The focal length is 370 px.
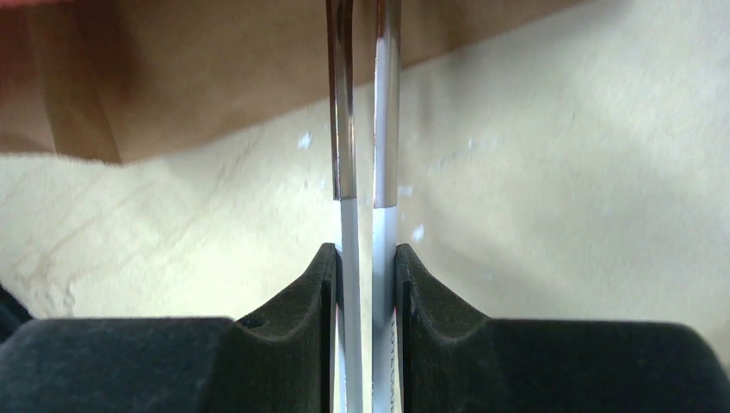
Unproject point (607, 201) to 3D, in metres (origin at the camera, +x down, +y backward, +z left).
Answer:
(-0.004, -0.157, -0.100)

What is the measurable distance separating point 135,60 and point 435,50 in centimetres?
15.5

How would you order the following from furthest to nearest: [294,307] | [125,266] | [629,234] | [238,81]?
1. [125,266]
2. [238,81]
3. [629,234]
4. [294,307]

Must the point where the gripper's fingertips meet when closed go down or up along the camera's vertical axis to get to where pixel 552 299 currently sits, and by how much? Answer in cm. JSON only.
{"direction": "down", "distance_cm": 2.5}

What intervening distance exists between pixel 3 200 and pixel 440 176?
27.6cm

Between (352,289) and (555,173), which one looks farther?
(555,173)

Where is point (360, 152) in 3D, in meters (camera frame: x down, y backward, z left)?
(-0.028, -0.176, 0.005)

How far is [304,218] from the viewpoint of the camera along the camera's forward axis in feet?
0.624

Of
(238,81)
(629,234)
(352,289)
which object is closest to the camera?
(352,289)

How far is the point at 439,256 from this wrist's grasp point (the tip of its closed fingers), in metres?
0.045

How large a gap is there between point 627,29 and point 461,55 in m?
0.063

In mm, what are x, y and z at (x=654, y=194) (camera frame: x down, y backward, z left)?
(-7, -152, -117)

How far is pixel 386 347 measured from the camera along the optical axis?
13.7 cm

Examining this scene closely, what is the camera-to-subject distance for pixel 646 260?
15.8 cm

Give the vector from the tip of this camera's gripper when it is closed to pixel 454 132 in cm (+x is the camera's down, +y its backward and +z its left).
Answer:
(-5.1, -1.5, -3.8)

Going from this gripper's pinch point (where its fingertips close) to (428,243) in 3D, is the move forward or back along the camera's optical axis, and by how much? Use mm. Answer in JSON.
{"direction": "forward", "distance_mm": 29}

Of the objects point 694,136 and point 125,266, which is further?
point 125,266

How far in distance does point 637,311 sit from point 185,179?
0.759 feet

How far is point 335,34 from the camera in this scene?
0.457 ft

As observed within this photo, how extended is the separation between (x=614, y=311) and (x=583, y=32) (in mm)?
121

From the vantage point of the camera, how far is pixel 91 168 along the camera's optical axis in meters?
0.214

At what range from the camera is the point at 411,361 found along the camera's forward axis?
8.6cm

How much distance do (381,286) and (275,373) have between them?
0.276 ft

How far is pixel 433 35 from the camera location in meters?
0.157

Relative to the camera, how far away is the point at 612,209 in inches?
6.17

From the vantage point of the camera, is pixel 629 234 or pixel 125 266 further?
pixel 125 266

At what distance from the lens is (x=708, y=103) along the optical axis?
0.141 meters
